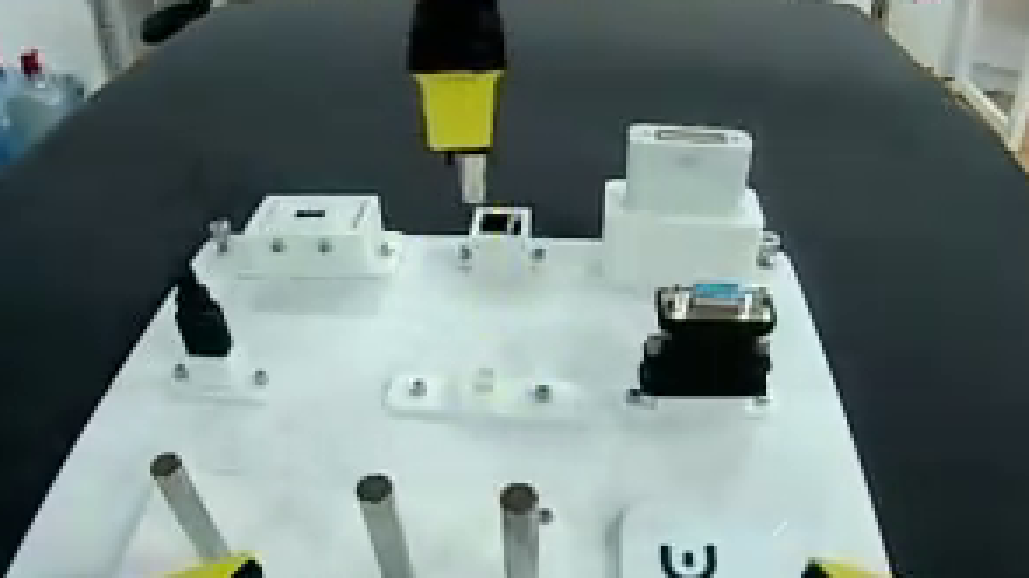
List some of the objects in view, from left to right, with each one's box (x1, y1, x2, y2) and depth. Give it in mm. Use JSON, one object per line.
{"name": "plastic water bottle", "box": [7, 49, 84, 154], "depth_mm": 1553}
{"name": "metal peg", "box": [150, 452, 234, 560], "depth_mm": 148}

